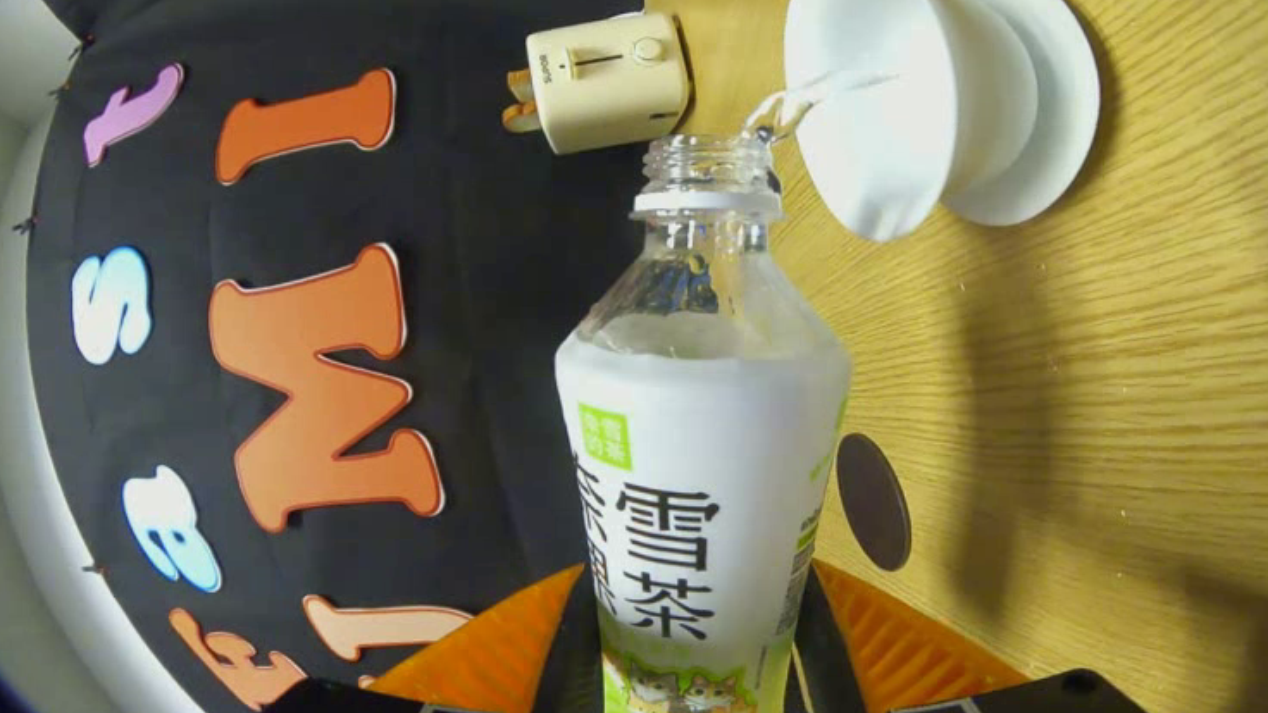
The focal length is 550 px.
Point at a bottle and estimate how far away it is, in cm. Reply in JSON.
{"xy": [700, 364], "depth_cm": 8.4}
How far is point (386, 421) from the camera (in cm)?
53.0
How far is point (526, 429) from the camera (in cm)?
56.8
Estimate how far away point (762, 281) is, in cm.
9.6
